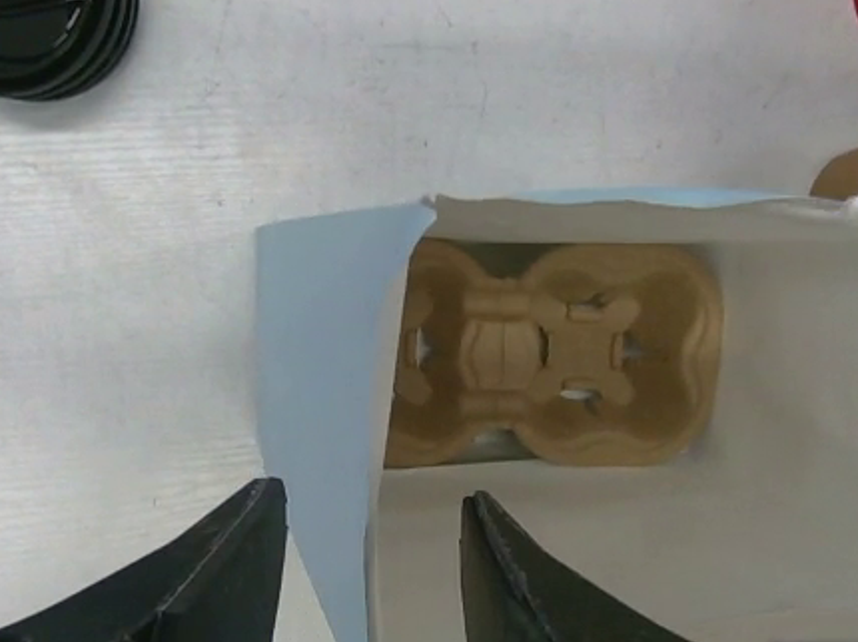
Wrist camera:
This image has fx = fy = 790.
Question: Someone faces the lens and wants the black lid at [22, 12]. Starting from the brown cup carrier, which way should they reach, their left or right?
[A] left
[B] right
Answer: [B] right

Question: Reading this photo left to right like a line of text, which comes first, the brown cup carrier or the black lid?
[A] the brown cup carrier
[B] the black lid
Answer: [B] the black lid

